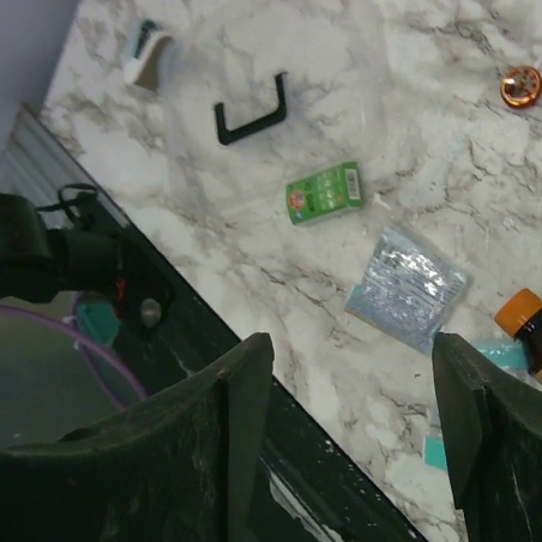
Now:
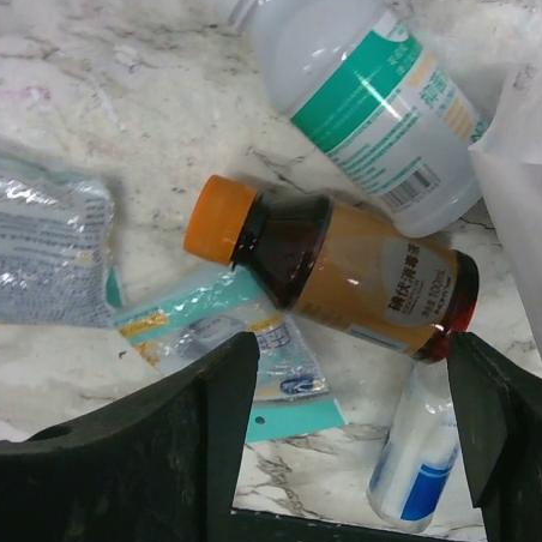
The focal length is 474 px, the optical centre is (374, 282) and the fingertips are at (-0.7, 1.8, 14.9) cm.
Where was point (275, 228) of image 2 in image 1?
out of view
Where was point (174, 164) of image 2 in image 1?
[504, 280]
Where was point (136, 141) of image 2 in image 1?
[492, 262]
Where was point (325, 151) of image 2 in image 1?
out of view
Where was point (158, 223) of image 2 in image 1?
[479, 308]
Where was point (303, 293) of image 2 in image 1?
out of view
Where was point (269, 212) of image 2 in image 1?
out of view
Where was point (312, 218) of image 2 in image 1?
out of view
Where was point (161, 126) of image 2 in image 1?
[508, 259]
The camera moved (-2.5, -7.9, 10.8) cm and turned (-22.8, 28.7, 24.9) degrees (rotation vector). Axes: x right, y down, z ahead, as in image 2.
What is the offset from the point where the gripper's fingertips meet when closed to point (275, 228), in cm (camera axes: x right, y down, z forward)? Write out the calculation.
In image 1: out of view, so can't triangulate
Estimated depth ~ 15.2 cm
Right of the camera = (x - centre x) * depth / focal length = (275 - 374) * 15.2 / 474 = -3.2 cm
Down from the camera = (y - centre y) * depth / focal length = (228 - 282) * 15.2 / 474 = -1.7 cm
From the fingertips = (right, down, depth) - fingertips = (-3.2, -1.7, 15.2) - (-0.7, 1.8, 14.9) = (-2.5, -3.5, 0.3) cm
Is that point where the fingertips would close? no
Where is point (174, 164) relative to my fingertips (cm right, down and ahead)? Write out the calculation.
In image 1: (504, 280)
Lens distortion: small
Without the rotation = (504, 280) rotated by (22.8, -28.7, -24.9) degrees = (207, 76)
Parallax in y = 76 - 164 = -88 px
Pixels from centre = 76 - 282 = -206 px
Depth = (focal length * move down - pixels from centre * move ahead) / parallax = (474 * (-7.9) - (-206) * 10.8) / (-88) = (-3744.6 - (-2224.8)) / (-88) = -1519.8 / (-88) = 17.3 cm
Right of the camera = (x - centre x) * depth / focal length = (174 - 374) * 17.3 / 474 = -7.3 cm
Down from the camera = (y - centre y) * depth / focal length = (164 - 282) * 17.3 / 474 = -4.3 cm
From the fingertips = (right, down, depth) - fingertips = (-7.3, -4.3, 17.3) - (-0.7, 1.8, 14.9) = (-6.6, -6.1, 2.4) cm
Is that point where the fingertips would close? no
